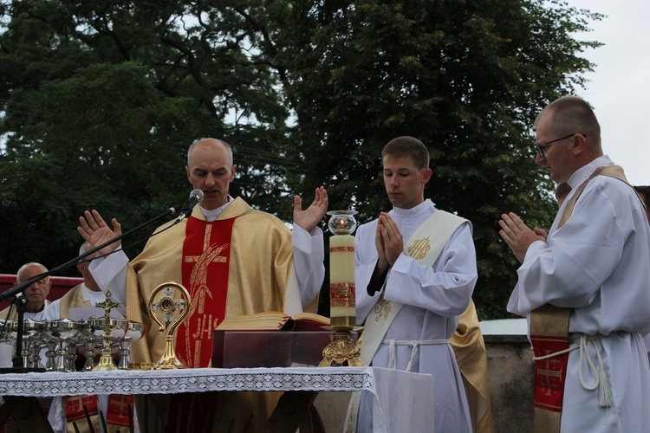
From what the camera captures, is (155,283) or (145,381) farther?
(155,283)

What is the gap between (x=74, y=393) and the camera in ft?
11.0

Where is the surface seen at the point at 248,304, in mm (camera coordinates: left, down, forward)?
(431, 494, 5066)

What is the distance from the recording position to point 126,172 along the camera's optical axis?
2027 centimetres

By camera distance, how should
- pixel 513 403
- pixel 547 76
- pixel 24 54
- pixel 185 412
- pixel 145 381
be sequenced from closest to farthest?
pixel 145 381
pixel 185 412
pixel 513 403
pixel 547 76
pixel 24 54

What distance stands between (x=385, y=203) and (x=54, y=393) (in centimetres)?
1346

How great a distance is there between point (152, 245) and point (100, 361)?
169cm

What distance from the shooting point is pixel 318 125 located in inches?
732

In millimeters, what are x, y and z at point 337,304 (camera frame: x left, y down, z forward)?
(-50, 351, 3596)

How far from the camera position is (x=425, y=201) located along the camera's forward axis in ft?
17.2

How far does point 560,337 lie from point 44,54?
1987 cm

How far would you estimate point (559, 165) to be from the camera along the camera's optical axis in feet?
13.5

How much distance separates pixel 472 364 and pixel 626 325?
181 cm

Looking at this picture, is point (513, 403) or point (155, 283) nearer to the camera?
point (155, 283)

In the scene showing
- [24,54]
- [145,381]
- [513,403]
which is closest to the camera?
[145,381]

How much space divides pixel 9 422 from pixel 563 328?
247 centimetres

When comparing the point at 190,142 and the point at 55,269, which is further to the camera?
the point at 190,142

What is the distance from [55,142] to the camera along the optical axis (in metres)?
18.5

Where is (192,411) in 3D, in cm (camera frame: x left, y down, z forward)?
(65, 96, 445)

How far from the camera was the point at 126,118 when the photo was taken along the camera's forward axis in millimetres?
18734

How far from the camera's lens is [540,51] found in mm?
18781

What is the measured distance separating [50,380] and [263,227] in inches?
85.1

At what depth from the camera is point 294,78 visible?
19.0 m
